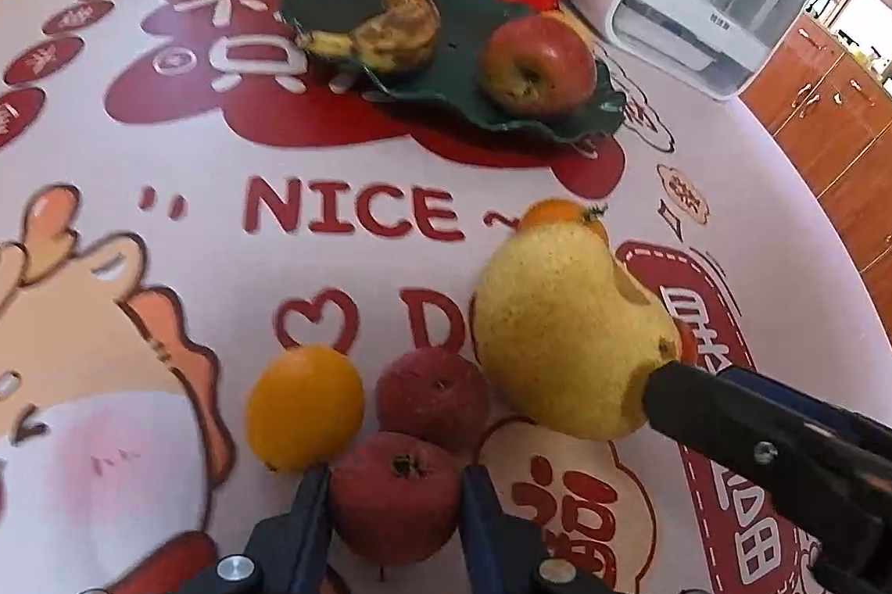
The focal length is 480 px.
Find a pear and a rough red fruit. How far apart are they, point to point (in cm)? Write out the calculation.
Pear: pixel (571, 338), depth ≈ 12.3 cm
Rough red fruit: pixel (397, 486), depth ≈ 10.5 cm
Difference in the image plane ≈ 5.8 cm
Depth difference = 12.3 - 10.5 = 1.8 cm
Straight-line distance = sqrt(difference in the image plane^2 + depth difference^2) = sqrt(5.8^2 + 1.8^2) = 6.1 cm
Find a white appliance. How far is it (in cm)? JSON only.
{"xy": [666, 6], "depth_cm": 33.3}
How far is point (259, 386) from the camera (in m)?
0.124
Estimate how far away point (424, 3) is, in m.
0.230
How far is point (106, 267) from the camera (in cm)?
15.2
